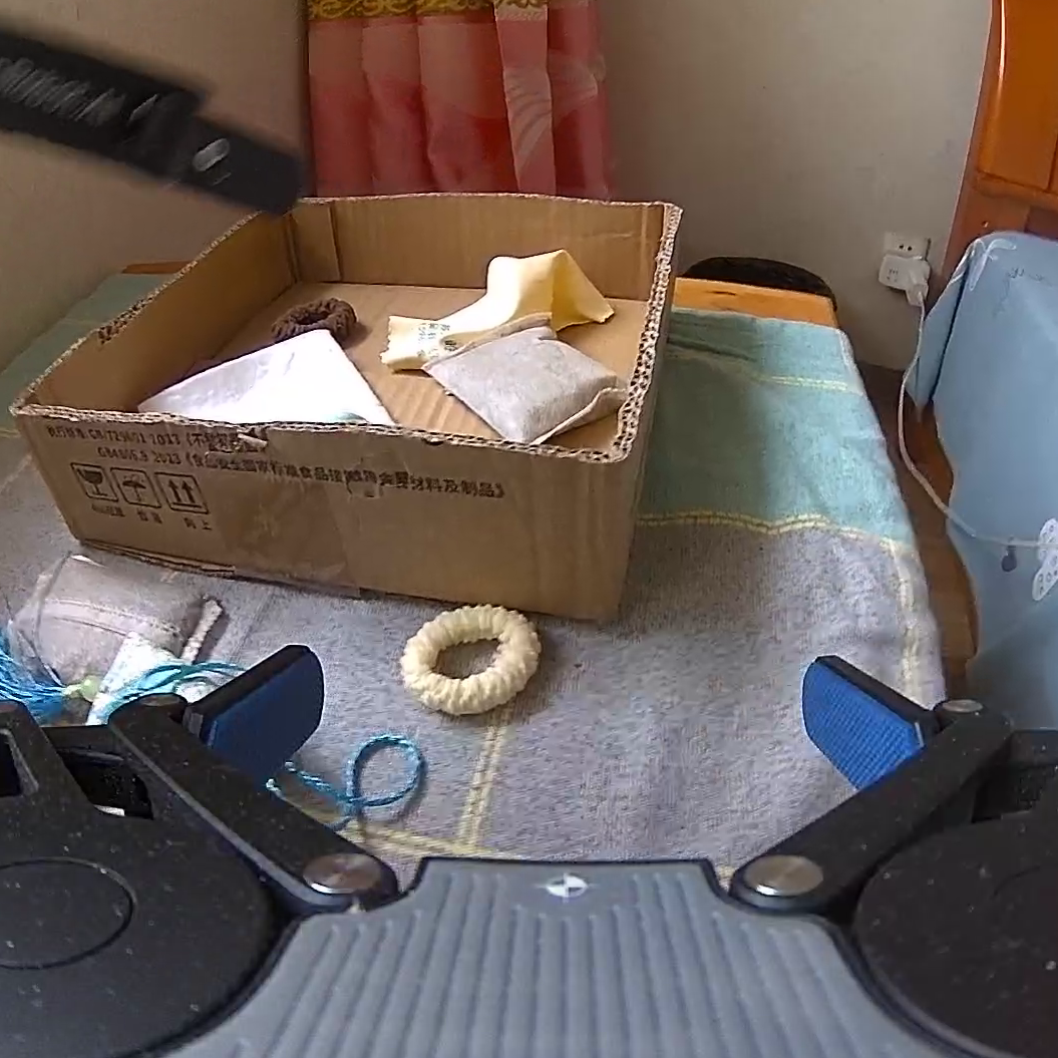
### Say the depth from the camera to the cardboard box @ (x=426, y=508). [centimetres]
24.0 cm

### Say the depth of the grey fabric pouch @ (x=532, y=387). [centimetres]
32.0 cm

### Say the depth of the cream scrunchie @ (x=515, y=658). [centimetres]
24.7 cm

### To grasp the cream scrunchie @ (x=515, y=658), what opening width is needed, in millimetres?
46 mm

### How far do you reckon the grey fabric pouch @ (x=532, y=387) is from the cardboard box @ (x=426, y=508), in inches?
3.9 in

